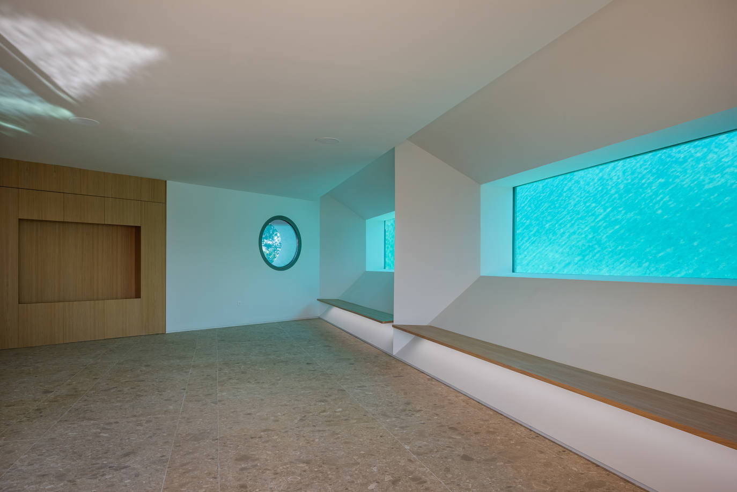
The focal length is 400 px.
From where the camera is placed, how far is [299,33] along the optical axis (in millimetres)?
2508

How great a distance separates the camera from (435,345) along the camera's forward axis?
4.23 metres

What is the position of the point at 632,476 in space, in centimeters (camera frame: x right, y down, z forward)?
(143, 124, 213)

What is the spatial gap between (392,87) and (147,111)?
2.38 m

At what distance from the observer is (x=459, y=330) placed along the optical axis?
4320 millimetres

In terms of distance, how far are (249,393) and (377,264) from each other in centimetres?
516

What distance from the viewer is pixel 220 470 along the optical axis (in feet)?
7.56

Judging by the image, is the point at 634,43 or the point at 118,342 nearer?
the point at 634,43

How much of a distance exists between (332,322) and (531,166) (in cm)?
511

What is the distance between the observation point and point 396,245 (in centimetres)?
491

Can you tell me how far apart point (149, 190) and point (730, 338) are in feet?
24.4

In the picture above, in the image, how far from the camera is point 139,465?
7.70ft

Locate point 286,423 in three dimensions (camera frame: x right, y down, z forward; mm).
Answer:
(-626, 1346, 3004)

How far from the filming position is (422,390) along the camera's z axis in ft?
12.4

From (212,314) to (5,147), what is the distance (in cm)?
379

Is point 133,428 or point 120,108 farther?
point 120,108

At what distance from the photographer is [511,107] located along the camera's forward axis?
334cm

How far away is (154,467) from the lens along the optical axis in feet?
7.65

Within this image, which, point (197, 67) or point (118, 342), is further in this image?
point (118, 342)

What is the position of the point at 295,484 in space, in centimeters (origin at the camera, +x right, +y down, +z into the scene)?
(-40, 131, 217)

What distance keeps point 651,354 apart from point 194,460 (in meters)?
2.98

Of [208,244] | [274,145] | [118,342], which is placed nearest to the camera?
[274,145]

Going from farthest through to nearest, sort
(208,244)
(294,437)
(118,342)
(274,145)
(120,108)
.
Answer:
(208,244)
(118,342)
(274,145)
(120,108)
(294,437)
